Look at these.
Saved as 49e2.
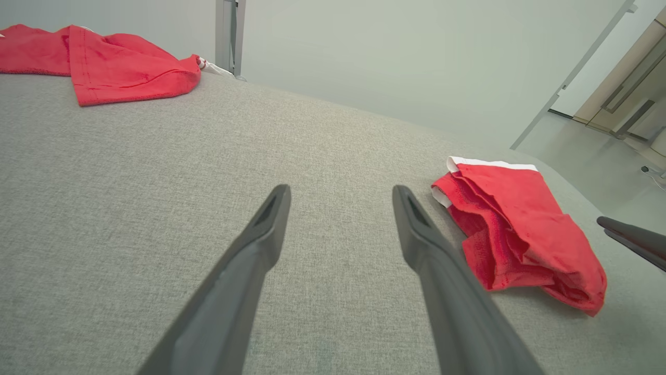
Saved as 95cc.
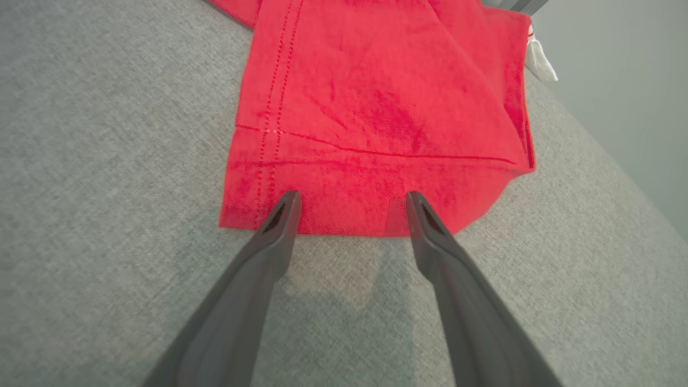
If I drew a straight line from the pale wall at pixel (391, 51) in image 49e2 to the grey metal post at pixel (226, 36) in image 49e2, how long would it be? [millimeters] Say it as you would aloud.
four hundred twenty-three millimetres
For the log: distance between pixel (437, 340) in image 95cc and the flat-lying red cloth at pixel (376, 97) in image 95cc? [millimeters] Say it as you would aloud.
one hundred three millimetres
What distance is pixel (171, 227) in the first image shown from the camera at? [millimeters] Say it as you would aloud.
one hundred eighty-four millimetres
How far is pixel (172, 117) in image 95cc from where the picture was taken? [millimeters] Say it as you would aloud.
one hundred two millimetres
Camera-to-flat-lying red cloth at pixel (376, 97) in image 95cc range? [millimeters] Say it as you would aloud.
one hundred seventeen millimetres
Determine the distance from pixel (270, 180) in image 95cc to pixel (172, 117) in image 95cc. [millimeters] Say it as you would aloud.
forty-seven millimetres
